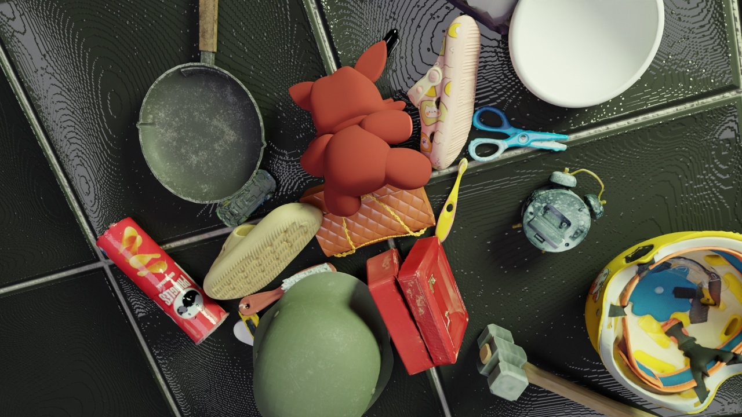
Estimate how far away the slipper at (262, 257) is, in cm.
79.9
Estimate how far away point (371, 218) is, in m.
0.752
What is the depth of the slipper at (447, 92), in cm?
70.3
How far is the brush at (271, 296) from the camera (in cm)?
84.1
